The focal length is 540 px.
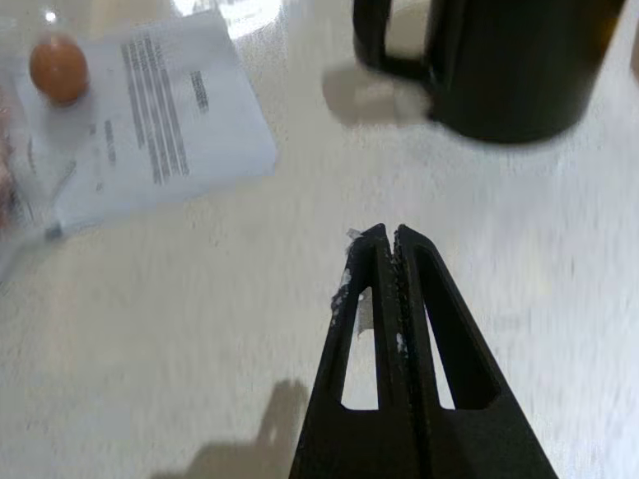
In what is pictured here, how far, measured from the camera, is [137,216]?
1.312ft

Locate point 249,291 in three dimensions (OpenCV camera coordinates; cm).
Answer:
(-4.8, 3.5, 36.1)

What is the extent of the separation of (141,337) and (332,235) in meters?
0.146

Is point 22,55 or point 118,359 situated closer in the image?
point 118,359

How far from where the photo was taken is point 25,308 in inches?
14.62

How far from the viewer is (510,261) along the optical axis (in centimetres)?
35.5

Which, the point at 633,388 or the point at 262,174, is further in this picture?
the point at 262,174

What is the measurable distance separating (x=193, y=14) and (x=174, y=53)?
0.174 ft

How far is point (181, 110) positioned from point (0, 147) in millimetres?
139

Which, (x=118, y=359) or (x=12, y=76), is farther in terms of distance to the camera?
(x=12, y=76)

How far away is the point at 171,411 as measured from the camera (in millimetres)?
324

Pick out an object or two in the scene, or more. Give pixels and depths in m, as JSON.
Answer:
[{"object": "black kettle", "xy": [513, 48], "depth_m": 0.328}]

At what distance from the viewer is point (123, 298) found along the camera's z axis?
0.368m

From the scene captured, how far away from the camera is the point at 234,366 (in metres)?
0.335

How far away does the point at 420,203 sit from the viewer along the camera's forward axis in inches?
15.16

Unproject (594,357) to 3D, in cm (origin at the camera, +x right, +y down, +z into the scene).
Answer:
(16.8, 7.2, 31.6)

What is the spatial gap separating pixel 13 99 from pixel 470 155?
0.386 m

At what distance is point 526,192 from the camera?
15.04 inches
